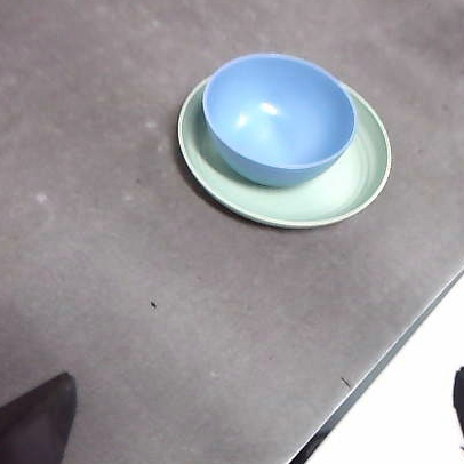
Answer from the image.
### how far to the bowl at (x=280, y=117) from gripper tips in each direction
1.2 cm right, then 2.4 cm up, then 42.1 cm forward

### With respect to the gripper, is the plate at (x=354, y=180) located on the left or on the right?
Right

### What is the projected distance from the fingertips to the plate at (x=354, y=180) along the approach direction?
Approx. 38.8 cm

